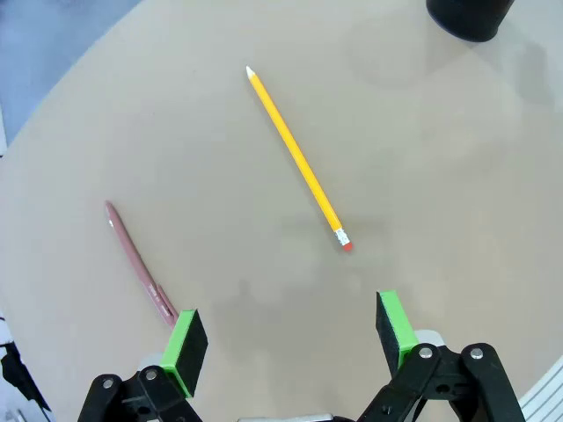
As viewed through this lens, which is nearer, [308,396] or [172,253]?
[308,396]

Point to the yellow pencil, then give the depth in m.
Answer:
(298, 158), 0.253 m

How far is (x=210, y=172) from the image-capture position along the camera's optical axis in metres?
0.27

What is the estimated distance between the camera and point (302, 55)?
268mm

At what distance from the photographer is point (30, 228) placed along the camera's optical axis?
30.7 cm

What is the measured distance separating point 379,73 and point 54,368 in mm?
479

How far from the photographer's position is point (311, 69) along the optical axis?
10.45 inches

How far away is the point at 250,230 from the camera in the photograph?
0.852 feet

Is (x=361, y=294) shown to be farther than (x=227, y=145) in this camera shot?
No

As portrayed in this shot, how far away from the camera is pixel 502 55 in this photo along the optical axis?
23.6 centimetres

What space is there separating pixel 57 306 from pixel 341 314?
0.31 metres

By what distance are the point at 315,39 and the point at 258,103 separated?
0.278 feet

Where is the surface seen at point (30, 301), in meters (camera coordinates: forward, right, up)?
(0.298, -0.315, -0.107)

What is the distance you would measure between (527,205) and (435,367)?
221mm

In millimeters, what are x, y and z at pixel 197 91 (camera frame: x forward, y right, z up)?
(282, -82, 119)

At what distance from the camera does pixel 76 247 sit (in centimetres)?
28.9

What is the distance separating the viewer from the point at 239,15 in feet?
0.93
